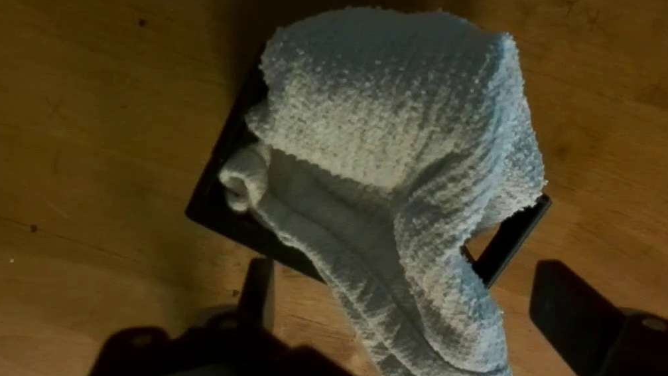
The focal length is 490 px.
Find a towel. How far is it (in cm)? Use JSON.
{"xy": [392, 165], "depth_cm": 18.1}
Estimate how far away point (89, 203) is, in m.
0.348
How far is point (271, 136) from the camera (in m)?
0.192
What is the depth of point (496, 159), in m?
0.163
